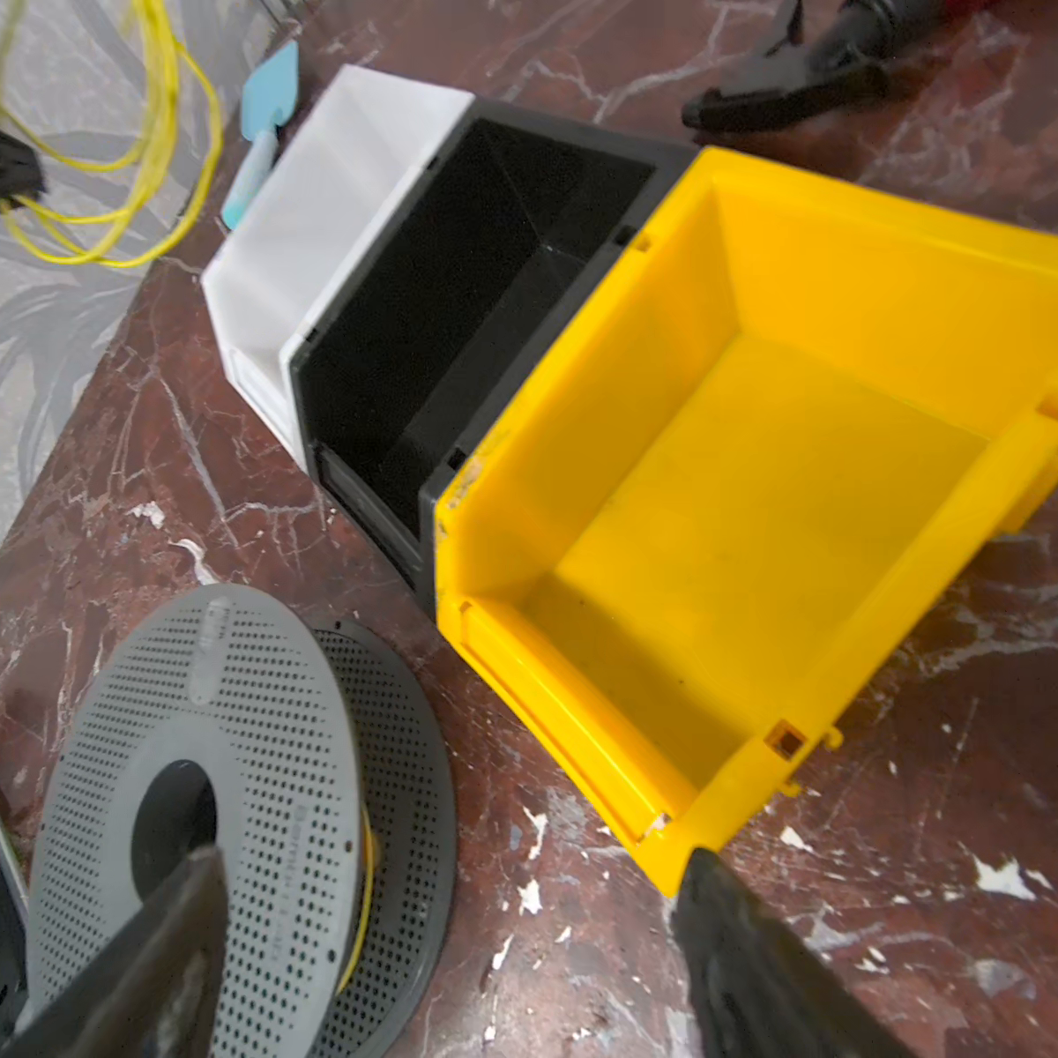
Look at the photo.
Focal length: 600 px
After rotating the frame by 180°, which direction from the grey spool at (222, 689), right or left, would you look to find the gray perforated spool at (405, 787)? Answer: left
When swapping the gray perforated spool at (405, 787) and the grey spool at (222, 689), which object travels toward the left of the frame: the grey spool at (222, 689) or the gray perforated spool at (405, 787)? Answer: the gray perforated spool
